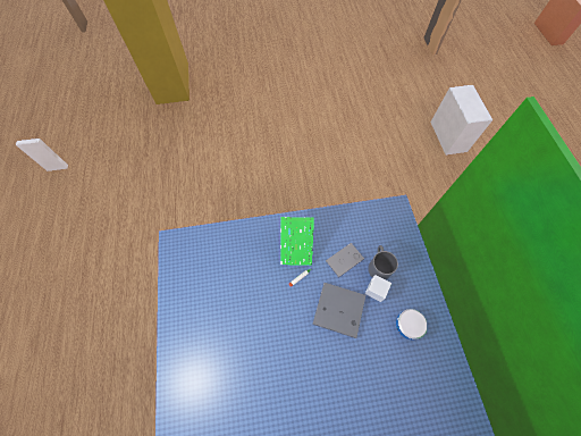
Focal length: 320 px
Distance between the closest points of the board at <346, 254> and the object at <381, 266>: 21 mm
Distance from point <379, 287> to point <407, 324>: 128 mm
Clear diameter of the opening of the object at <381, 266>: 69 mm
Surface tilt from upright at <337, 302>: 90 degrees
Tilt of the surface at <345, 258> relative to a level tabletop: 2 degrees
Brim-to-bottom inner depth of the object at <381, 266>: 69 mm
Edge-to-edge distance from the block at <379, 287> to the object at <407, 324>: 62 mm
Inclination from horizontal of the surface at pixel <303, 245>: 54 degrees
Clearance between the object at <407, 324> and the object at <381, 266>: 106 mm
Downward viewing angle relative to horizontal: 64 degrees
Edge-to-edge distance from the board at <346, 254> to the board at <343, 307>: 33 mm
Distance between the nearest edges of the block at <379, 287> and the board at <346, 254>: 65 mm
